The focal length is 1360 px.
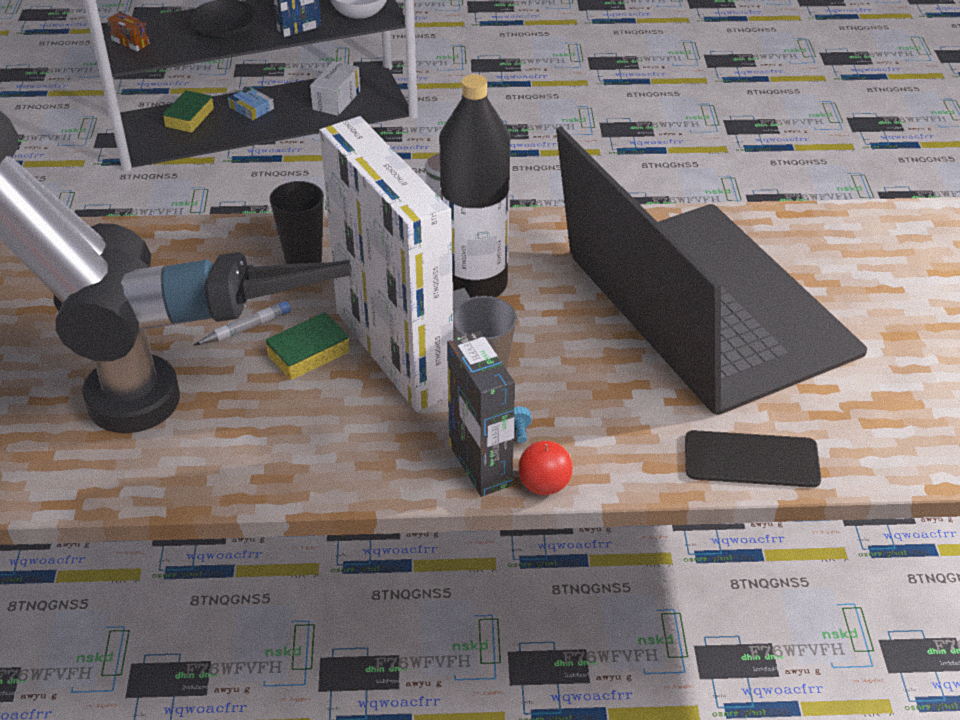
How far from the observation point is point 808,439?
1609mm

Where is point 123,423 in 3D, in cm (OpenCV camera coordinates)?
(-42.2, 7.5, 161.0)

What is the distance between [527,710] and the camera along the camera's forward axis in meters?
2.104

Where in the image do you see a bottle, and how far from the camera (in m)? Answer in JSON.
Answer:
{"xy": [477, 190], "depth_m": 1.674}

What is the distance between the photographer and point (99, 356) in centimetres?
148.5

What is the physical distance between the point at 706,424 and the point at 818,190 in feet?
5.227

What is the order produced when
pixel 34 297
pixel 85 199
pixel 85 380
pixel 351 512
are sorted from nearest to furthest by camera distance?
pixel 351 512, pixel 85 380, pixel 34 297, pixel 85 199

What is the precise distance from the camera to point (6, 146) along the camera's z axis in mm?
1431

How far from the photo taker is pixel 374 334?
1.683m

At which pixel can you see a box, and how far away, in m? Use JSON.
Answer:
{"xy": [481, 413], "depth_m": 1.459}

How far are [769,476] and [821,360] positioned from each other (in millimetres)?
212

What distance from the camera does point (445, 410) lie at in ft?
5.429

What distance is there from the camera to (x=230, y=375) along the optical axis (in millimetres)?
1699

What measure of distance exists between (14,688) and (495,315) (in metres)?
1.047

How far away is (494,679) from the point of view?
2145 mm

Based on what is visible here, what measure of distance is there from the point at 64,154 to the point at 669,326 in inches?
78.52

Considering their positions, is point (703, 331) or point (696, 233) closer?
point (703, 331)

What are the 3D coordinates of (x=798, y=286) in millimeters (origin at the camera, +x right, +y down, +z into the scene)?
(423, -98, 1805)

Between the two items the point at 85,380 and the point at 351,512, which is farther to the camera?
the point at 85,380
